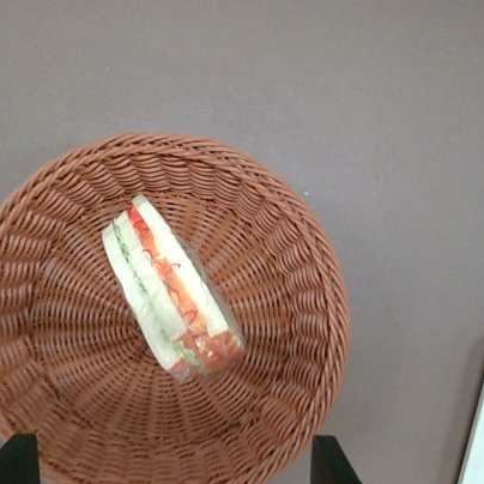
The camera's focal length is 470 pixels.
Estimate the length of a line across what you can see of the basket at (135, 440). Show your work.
True span ≈ 29.0 cm
Edge pixels: (20, 187), (293, 459)
Span in pixels = √((293 - 20)² + (459 - 187)²) = 385 px
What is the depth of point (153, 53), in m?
0.382
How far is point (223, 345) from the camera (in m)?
0.284
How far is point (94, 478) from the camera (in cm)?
37.3
